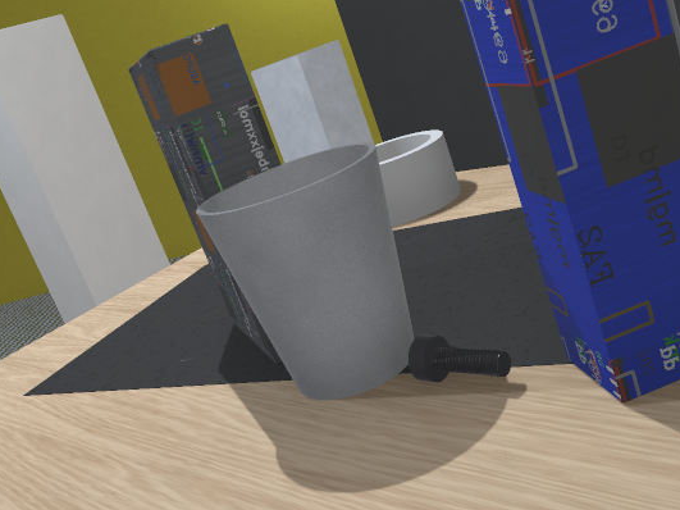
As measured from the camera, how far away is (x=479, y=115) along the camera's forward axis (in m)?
1.711

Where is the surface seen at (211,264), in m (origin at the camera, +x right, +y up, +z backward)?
(-0.078, -0.006, -0.440)

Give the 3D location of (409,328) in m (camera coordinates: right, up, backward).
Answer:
(0.031, -0.033, -0.331)

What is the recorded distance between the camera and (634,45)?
21.9 cm

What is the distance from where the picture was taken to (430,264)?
0.439 m

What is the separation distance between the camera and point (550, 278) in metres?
0.269

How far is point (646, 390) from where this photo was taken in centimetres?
24.8

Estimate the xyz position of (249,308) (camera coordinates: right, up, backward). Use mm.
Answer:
(-48, -28, -382)

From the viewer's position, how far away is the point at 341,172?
286 mm

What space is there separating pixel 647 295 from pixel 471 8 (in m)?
0.111

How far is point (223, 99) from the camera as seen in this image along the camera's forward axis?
34.6 cm

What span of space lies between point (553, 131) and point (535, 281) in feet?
0.511

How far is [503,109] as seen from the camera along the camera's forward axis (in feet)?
0.809

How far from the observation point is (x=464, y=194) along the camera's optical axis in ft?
1.838

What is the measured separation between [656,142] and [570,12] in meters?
0.050
